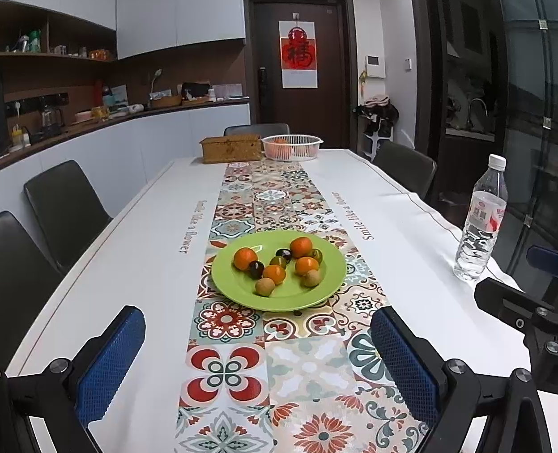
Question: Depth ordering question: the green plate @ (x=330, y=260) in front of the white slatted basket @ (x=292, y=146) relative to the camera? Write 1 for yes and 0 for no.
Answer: 1

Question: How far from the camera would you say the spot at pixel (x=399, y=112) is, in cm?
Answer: 200.9 centimetres.

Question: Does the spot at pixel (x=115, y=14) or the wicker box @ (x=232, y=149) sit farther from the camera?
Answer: The spot at pixel (x=115, y=14).

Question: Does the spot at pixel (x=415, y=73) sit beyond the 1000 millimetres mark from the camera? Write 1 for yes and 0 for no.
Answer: 1

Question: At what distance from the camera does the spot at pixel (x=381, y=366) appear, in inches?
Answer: 11.1 inches.

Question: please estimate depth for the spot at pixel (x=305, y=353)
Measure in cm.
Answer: 30.9 centimetres.

